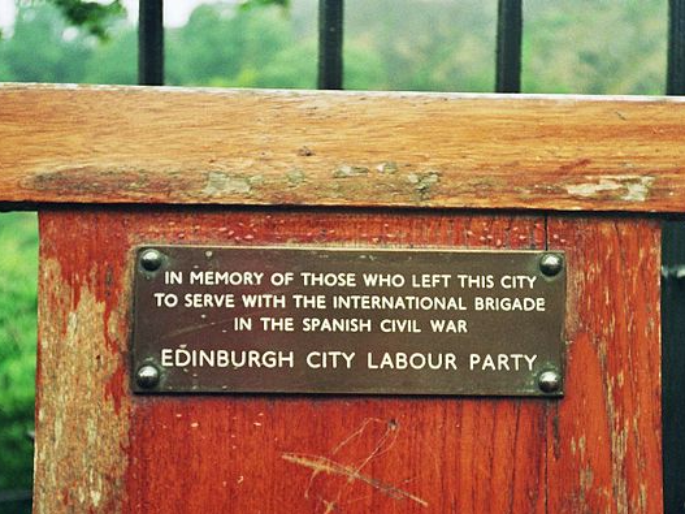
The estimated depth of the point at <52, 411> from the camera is 70.4 centimetres.
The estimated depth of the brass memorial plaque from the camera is 70.1 centimetres.
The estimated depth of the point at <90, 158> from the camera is 69.5 centimetres.
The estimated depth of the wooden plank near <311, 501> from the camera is 70.9 centimetres.
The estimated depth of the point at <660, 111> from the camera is 70.1 centimetres.
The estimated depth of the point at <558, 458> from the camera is 71.2 centimetres.
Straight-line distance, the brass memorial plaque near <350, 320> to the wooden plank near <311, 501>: 9.2 centimetres.
